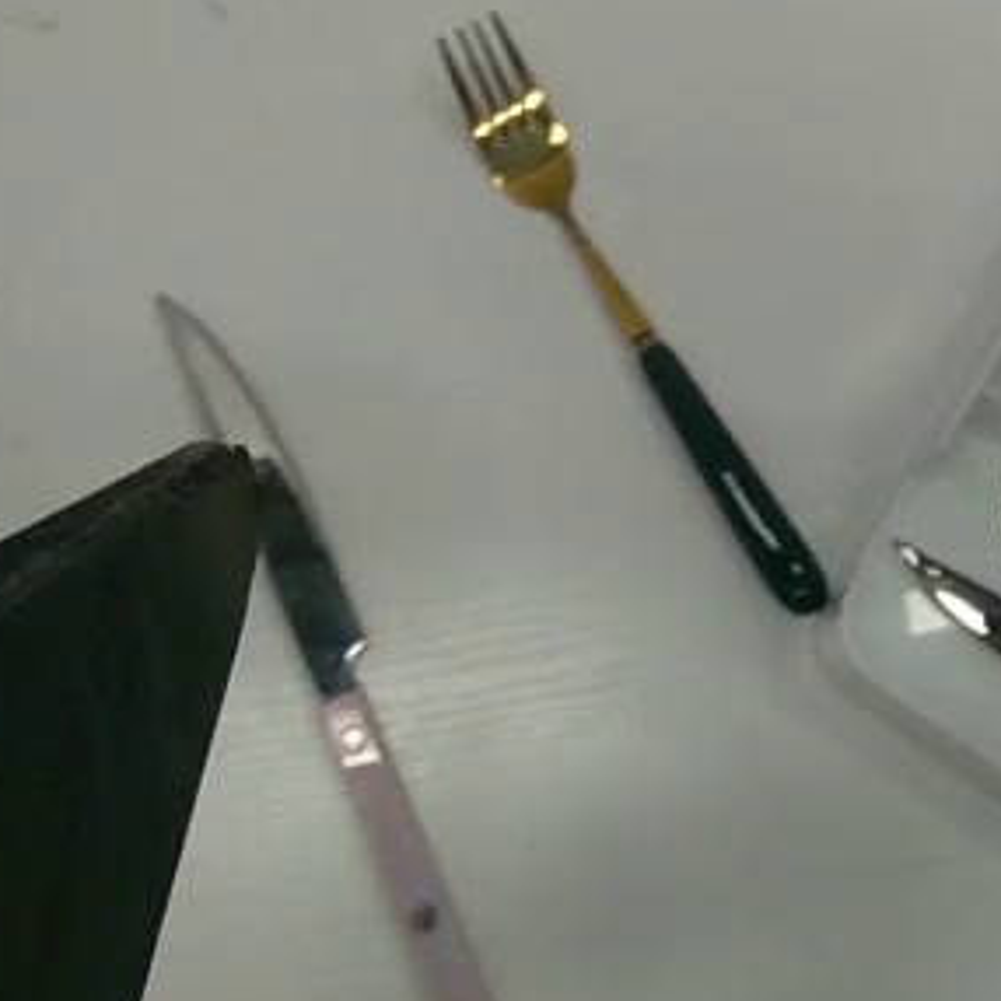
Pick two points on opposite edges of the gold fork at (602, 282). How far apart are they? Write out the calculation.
Actual span ≈ 19.5 cm
Edge pixels: (458, 33), (792, 608)
Apparent span = sqrt((792 - 458)^2 + (608 - 33)^2) = 665 px
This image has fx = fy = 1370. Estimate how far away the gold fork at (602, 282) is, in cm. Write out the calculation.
Distance = focal length * actual span / apparent span = 1370 * 19.5 / 665 = 40.2 cm
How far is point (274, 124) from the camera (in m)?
0.400
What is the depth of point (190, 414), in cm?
37.0
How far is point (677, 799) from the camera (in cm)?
34.8
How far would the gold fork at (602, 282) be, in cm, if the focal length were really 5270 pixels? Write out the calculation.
Distance = focal length * actual span / apparent span = 5270 * 19.5 / 665 = 154.5 cm
